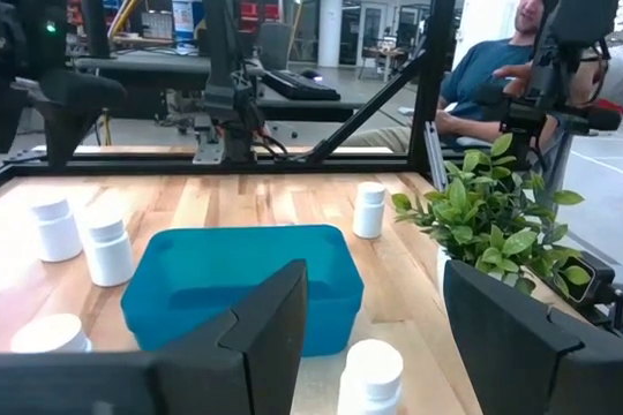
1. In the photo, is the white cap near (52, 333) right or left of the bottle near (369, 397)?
left
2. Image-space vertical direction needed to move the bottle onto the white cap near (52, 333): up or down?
up
